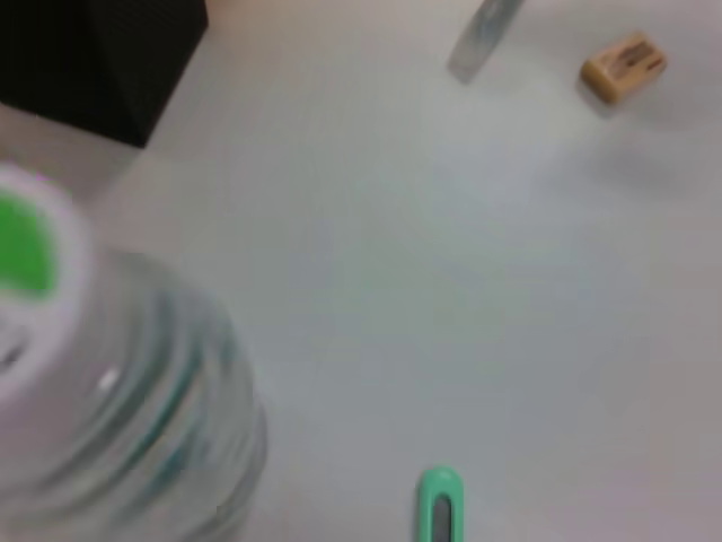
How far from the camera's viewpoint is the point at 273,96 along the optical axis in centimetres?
30.6

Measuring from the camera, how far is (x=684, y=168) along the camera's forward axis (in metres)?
0.306

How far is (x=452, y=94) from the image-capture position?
313 mm

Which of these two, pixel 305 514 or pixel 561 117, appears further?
pixel 561 117

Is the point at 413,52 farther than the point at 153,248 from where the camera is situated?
Yes

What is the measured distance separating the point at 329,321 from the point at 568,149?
13.2 cm

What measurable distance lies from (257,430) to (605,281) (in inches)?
5.99

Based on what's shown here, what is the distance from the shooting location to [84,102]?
27.2 cm

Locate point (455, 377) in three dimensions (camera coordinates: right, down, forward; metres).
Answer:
(0.039, 0.040, 0.266)

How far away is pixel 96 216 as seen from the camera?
0.919 feet

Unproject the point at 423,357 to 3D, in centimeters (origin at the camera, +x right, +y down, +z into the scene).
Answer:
(2.7, 3.2, 26.8)

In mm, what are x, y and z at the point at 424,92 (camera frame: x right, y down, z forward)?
(32, -83, 312)

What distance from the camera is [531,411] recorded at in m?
0.263

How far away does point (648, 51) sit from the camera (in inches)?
12.49

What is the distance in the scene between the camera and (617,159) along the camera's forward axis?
0.305 metres

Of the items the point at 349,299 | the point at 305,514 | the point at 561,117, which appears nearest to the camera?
the point at 305,514

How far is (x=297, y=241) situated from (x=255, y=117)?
0.202ft

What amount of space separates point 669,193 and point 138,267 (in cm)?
22.5

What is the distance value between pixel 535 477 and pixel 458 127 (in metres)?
0.151

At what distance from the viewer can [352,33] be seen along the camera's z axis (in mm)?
322

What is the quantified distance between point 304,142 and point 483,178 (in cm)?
7.9

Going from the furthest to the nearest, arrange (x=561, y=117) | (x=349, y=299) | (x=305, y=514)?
(x=561, y=117) → (x=349, y=299) → (x=305, y=514)
